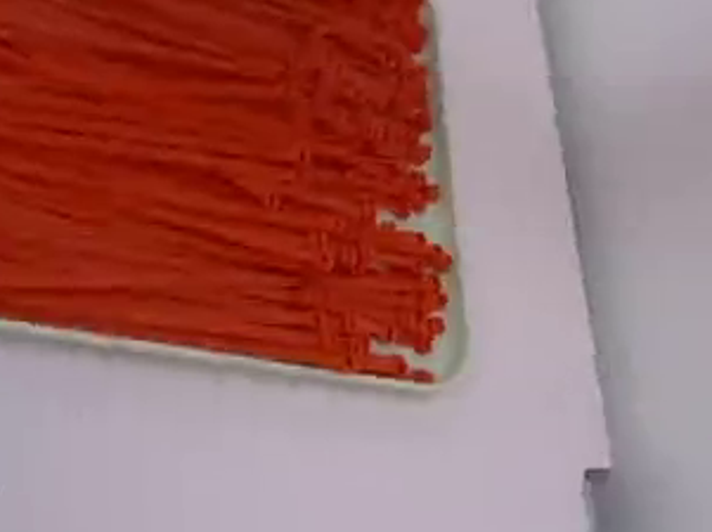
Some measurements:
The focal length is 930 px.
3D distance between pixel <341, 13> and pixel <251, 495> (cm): 25.9
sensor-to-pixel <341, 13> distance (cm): 50.2
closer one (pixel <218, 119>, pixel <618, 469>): pixel <218, 119>
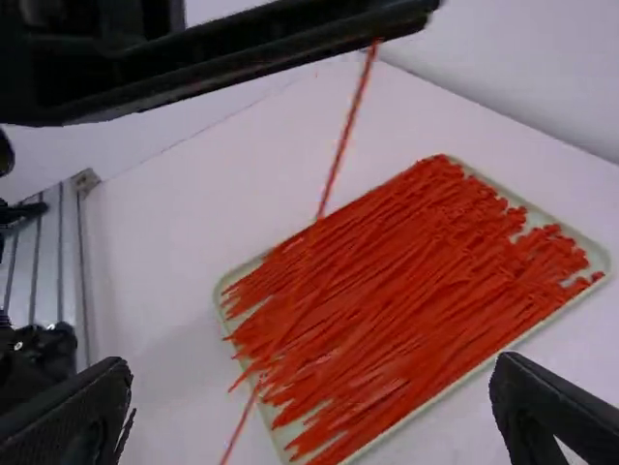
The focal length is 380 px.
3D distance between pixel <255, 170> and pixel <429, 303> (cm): 36.9
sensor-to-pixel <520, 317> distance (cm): 35.0
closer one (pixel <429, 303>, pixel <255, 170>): pixel <429, 303>
